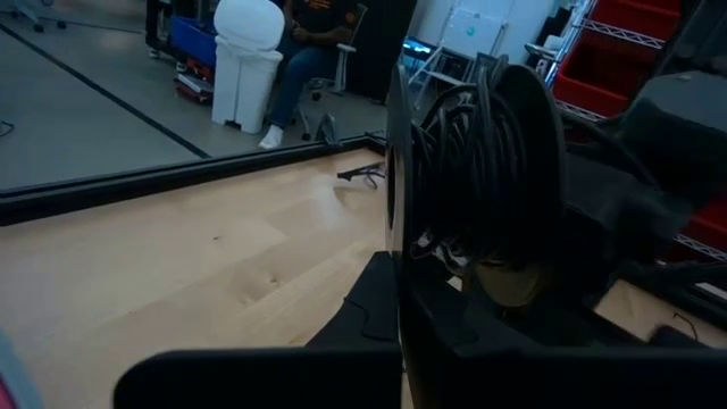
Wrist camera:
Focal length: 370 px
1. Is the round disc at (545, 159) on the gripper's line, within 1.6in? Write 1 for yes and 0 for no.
0
